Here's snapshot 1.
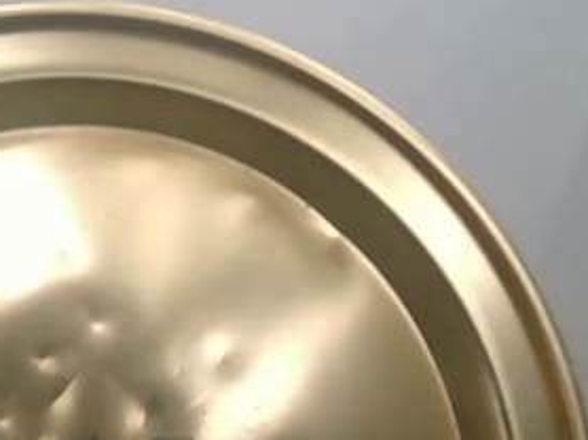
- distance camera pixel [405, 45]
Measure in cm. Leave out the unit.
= 53.7
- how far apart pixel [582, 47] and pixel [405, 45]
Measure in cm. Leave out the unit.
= 13.4
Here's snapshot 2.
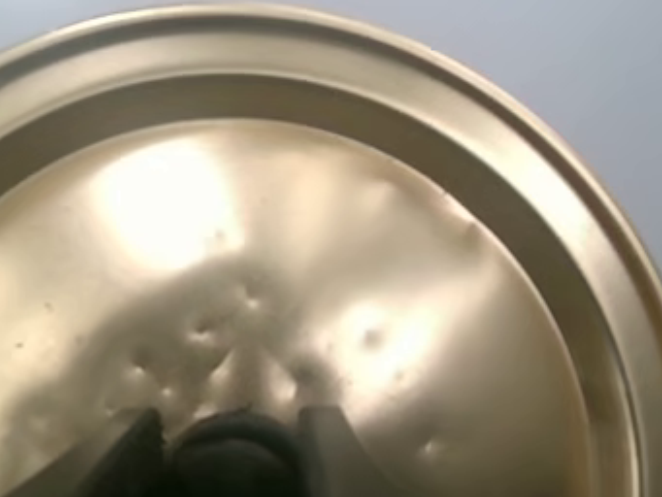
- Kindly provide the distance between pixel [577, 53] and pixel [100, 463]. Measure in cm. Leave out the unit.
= 49.3
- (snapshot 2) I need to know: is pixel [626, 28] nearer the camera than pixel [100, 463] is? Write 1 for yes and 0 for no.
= 0
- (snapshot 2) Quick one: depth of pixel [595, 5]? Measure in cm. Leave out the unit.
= 52.1
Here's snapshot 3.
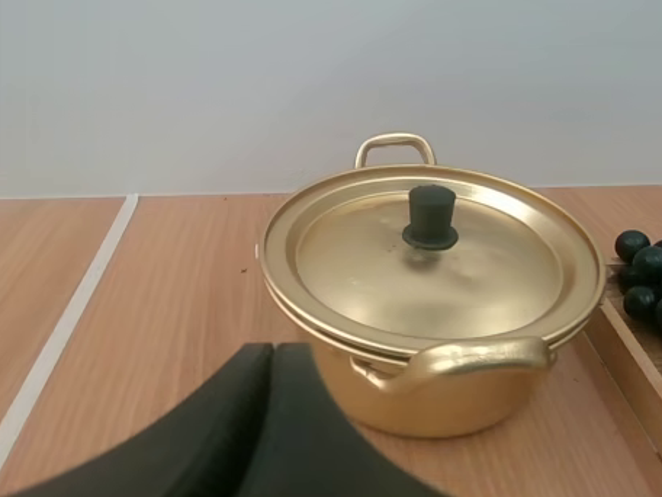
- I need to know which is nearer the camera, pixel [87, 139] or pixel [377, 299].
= pixel [377, 299]
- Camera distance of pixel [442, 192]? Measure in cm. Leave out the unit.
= 27.9
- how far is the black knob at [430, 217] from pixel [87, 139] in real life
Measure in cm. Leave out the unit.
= 32.6
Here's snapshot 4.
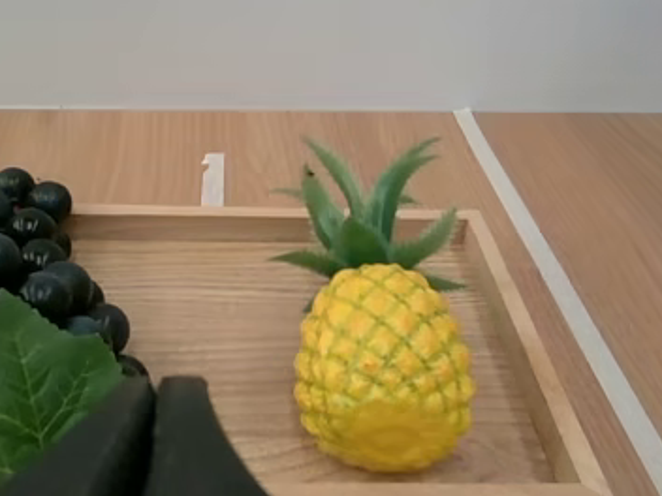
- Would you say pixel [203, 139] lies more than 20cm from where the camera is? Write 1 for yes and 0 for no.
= 1
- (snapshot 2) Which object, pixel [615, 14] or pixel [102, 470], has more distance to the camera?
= pixel [615, 14]
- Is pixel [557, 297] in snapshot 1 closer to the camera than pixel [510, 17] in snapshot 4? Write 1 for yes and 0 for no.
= 0
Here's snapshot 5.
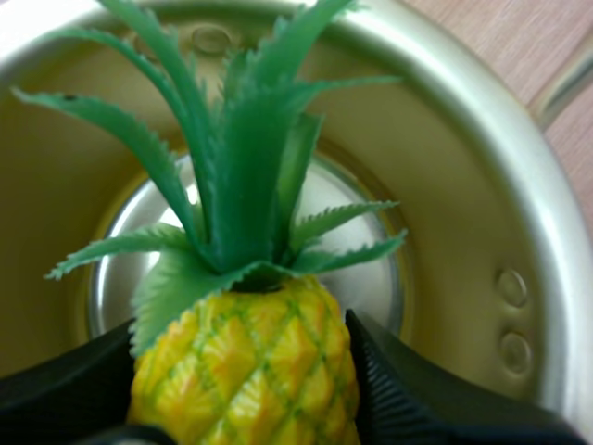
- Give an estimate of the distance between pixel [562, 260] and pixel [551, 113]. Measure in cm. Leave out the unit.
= 10.8
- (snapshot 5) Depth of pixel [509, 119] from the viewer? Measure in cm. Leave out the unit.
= 7.3
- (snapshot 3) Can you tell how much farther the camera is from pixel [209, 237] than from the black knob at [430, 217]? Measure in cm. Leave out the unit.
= 16.5
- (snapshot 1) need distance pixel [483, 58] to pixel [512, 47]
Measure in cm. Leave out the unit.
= 2.3
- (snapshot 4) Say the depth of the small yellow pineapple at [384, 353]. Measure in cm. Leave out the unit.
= 22.4
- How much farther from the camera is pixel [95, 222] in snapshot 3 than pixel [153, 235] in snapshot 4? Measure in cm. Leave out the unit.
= 11.4
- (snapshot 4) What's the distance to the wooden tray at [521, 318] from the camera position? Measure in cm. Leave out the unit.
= 30.2
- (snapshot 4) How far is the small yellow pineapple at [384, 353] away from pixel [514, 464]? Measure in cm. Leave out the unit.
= 7.5
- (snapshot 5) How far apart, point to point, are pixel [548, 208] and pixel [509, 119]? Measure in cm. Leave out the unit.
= 2.0
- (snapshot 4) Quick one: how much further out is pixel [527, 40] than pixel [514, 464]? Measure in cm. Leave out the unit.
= 21.2
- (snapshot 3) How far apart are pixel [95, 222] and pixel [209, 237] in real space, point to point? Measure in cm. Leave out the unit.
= 9.9
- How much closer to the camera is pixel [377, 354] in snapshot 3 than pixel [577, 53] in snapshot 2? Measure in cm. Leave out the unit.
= 28.9
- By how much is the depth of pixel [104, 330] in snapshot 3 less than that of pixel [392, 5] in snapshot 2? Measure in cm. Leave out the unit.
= 13.7
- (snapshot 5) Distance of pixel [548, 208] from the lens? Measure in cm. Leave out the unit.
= 7.1
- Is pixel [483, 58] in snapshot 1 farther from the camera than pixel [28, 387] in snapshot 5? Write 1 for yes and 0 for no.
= 1
